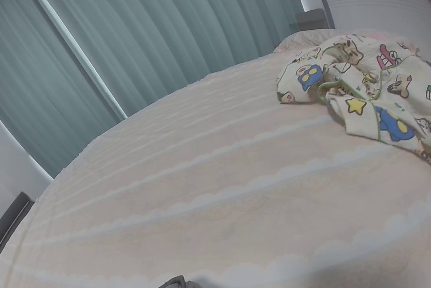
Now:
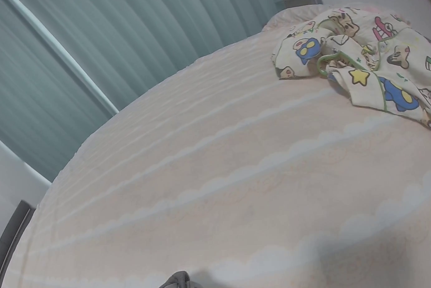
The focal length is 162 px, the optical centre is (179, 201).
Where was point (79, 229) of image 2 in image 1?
[75, 227]
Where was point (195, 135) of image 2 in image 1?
[194, 151]
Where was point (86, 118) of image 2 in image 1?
[95, 119]
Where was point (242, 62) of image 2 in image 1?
[249, 82]
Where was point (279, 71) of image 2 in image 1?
[280, 95]
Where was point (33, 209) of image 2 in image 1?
[31, 202]
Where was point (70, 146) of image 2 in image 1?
[75, 145]
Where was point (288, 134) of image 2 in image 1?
[278, 159]
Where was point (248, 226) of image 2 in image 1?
[227, 242]
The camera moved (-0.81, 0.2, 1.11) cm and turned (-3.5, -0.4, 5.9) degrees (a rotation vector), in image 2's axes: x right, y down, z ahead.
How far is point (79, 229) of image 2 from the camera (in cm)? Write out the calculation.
In image 1: (75, 227)
Lens distortion: too large to triangulate
Estimated depth ≈ 24.7 cm
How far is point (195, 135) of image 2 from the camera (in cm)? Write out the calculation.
In image 1: (194, 151)
Lens distortion: small
Without the rotation = (194, 151) rotated by (3.5, 0.4, -5.9) degrees = (190, 139)
Parallax in x = 190 - 195 = -5 px, too small to triangulate
Estimated depth ≈ 21.5 cm
